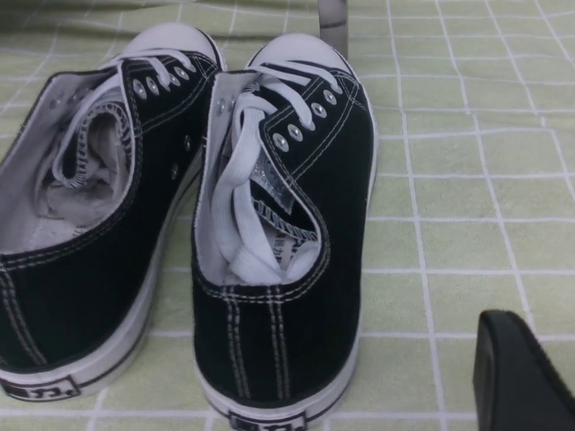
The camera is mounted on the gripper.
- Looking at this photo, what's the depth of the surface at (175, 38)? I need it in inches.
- around 14.5 in
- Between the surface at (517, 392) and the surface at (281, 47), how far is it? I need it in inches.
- around 12.3 in
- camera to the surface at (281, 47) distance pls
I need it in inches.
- around 14.1 in
